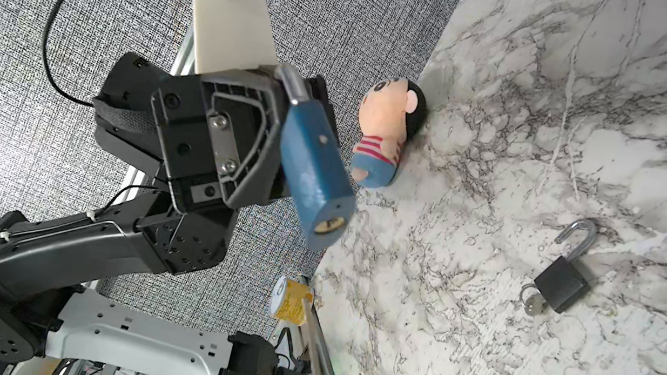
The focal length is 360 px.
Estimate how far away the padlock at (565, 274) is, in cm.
26.0
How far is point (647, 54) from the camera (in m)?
0.291
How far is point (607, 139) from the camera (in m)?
0.292
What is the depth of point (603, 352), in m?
0.233
